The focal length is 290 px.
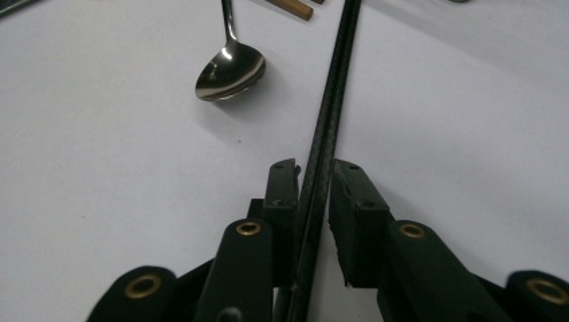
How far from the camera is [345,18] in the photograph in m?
0.17

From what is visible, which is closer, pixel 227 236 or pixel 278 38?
pixel 227 236

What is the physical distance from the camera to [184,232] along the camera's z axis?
0.12 meters

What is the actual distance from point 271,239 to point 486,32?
16.9 cm

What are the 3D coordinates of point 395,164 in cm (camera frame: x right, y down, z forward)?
(5.1, 0.1, 13.2)

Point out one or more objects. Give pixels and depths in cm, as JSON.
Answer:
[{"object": "long black rod", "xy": [329, 101], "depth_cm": 14.4}, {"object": "metal spoon", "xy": [230, 71], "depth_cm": 13.3}]

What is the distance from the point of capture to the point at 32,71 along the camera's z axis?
0.16 meters

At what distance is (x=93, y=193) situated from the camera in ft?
0.44

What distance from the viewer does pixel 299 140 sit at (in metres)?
0.14

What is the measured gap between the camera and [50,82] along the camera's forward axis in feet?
0.52

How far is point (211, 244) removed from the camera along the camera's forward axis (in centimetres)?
12.2

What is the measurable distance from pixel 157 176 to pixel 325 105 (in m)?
0.09

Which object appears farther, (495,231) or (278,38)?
(278,38)

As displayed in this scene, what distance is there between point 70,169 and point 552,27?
0.844 feet

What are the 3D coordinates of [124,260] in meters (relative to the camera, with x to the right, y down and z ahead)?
(-0.067, 0.042, 0.121)

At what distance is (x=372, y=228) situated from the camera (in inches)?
2.85

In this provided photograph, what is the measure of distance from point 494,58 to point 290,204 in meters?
0.15
